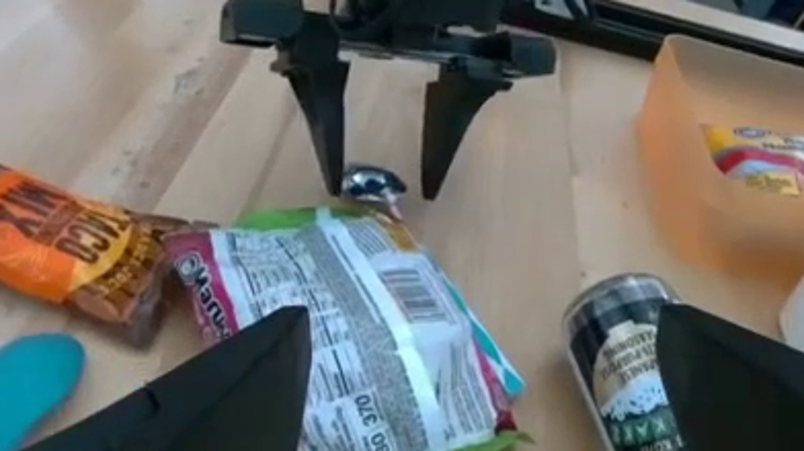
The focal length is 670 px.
Input: Calculate the tool-frame translation, excluding approach, that aligns the gripper with the spoon at pixel (25, 380). A rough figure will do.
Output: 16 cm left; 9 cm down
Input: The spoon at pixel (25, 380) — depth? A rough figure will do.
Output: 25 cm
Input: Relative to the TCP, is the packet at pixel (70, 247) off to the right?
Output: nope
Input: How far ahead of your fingertips is the packet at pixel (70, 247), counting only the way the gripper faces? A rough figure will do.
Output: 17 cm
